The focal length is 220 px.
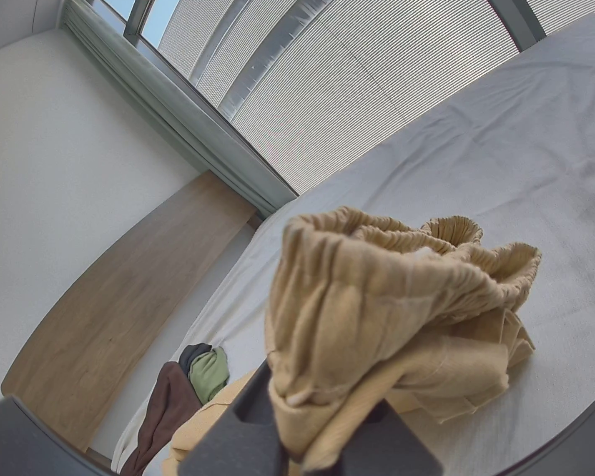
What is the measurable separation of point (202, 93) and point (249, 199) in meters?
0.689

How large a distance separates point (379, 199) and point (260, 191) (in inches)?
33.90

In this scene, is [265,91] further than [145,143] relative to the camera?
No

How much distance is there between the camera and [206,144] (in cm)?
106.8

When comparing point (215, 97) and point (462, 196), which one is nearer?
point (462, 196)

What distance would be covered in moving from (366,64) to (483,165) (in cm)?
75.4

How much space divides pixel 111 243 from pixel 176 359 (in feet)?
1.956

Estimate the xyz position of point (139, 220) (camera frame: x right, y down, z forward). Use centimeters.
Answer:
(-78.4, -8.0, 93.1)

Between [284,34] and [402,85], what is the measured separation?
0.568m

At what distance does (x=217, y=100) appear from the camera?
3.423 ft

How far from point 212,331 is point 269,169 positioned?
87.6 centimetres

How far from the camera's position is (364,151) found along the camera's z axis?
37.23 inches

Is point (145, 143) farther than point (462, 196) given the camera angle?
Yes

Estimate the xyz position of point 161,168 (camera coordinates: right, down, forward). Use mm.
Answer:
(-793, -395, 1101)

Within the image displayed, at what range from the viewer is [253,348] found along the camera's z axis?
39.1 centimetres

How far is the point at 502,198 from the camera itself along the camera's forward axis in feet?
0.639

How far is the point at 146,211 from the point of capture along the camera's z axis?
3.181 ft

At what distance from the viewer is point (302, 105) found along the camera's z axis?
913 mm

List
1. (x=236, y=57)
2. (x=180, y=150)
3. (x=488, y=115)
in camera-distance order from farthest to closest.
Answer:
(x=180, y=150), (x=236, y=57), (x=488, y=115)

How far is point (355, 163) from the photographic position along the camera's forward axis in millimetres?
806

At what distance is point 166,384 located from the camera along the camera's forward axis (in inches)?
15.20

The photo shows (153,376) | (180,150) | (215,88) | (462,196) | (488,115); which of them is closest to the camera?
(462,196)

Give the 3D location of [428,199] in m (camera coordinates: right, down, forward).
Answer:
(0.212, -0.060, 0.311)
